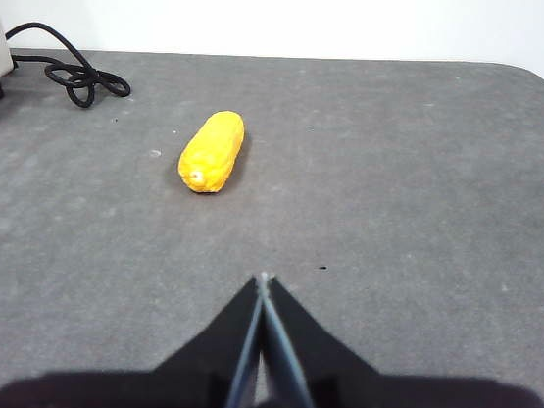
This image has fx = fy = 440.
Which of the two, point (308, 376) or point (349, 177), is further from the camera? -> Point (349, 177)
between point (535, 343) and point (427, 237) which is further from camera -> Point (427, 237)
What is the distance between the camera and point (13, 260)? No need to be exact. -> Approximately 31 cm
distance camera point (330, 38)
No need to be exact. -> Approximately 74 cm
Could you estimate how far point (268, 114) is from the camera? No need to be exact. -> Approximately 55 cm
